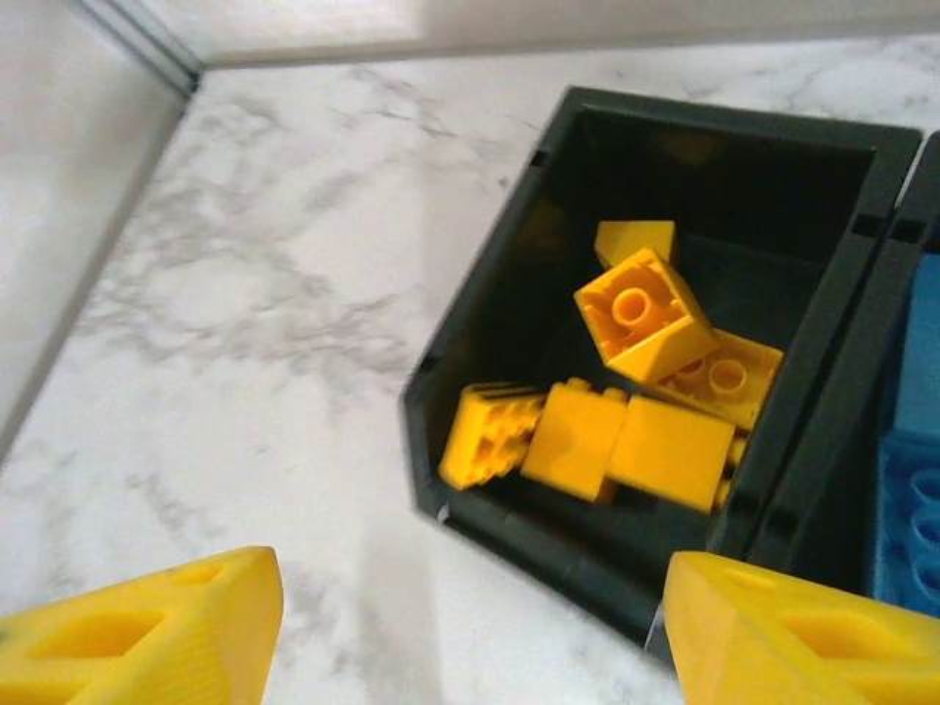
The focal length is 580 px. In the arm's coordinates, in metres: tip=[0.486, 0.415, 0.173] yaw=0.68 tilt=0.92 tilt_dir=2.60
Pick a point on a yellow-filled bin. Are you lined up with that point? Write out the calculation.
Yellow-filled bin: at (492, 301)
Going straight down, the gripper lands at: (619, 595)
Gap right in the picture ≈ -0.033 m
Gap up in the picture ≈ 0.102 m
Picture right, in the arm's axes = (cos(yaw), sin(yaw)) = (cos(0.68), sin(0.68)) = (0.778, 0.629)
Picture up, in the arm's axes = (-sin(yaw), cos(yaw)) = (-0.629, 0.778)
Move = gap right × picture right + gap up × picture up = -0.033 × (0.778, 0.629) + 0.102 × (-0.629, 0.778) = (-0.090, 0.059) m
New position = tip + move = (0.486, 0.415) + (-0.090, 0.059) = (0.396, 0.474) m
Length of the move = √((-0.090)² + 0.059²) = 0.108 m
Lined up (within 0.02 m)? 0.108 ≥ 0.02, so no
